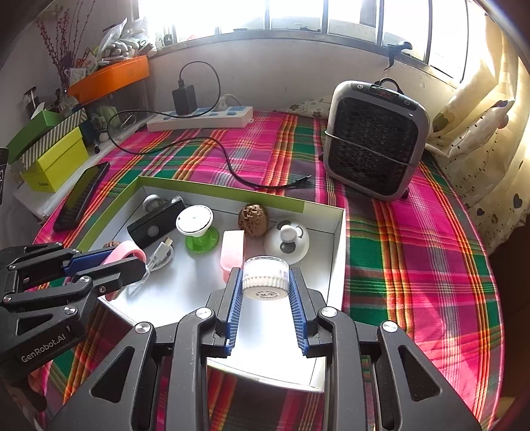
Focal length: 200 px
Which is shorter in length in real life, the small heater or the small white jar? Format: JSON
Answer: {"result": "small white jar"}
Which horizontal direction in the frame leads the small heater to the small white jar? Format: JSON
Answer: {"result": "left"}
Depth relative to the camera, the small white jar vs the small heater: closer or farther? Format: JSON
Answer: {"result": "closer"}
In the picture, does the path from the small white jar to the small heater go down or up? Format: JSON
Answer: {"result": "up"}
